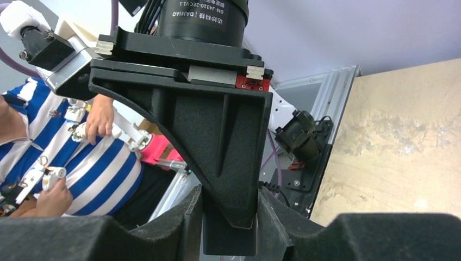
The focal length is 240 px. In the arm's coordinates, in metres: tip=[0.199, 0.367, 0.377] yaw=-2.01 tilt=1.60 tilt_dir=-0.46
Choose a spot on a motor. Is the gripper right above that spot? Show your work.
Motor: at (201, 16)
Where the gripper would land: (231, 175)
Offset right in the image ≈ 0.034 m (as if seen from straight overhead; perspective puts the point's pixel left of the landing spot)
Offset up in the image ≈ 0.049 m
Image right, in the arm's axes = (cos(yaw), sin(yaw)) = (cos(-2.01), sin(-2.01)) = (-0.425, -0.905)
Image up, in the arm's axes = (-sin(yaw), cos(yaw)) = (0.905, -0.425)
Move = offset right × image right + offset up × image up = 0.034 × (-0.425, -0.905) + 0.049 × (0.905, -0.425) = (0.030, -0.052) m
New position = tip + move = (0.199, 0.367) + (0.030, -0.052) = (0.229, 0.315) m
Distance to move = √(0.030² + (-0.052)²) = 0.060 m
Lined up (within 0.02 m)? 0.060 ≥ 0.02, so no
